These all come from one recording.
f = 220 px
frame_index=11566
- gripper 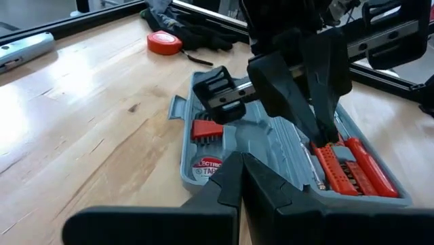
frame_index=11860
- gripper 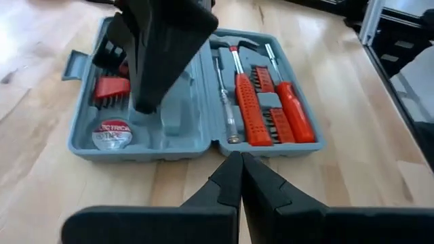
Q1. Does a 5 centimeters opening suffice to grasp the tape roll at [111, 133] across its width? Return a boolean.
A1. True

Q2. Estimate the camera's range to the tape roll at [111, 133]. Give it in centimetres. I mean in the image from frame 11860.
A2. 20.1

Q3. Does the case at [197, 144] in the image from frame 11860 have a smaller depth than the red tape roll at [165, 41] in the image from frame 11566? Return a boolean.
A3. True

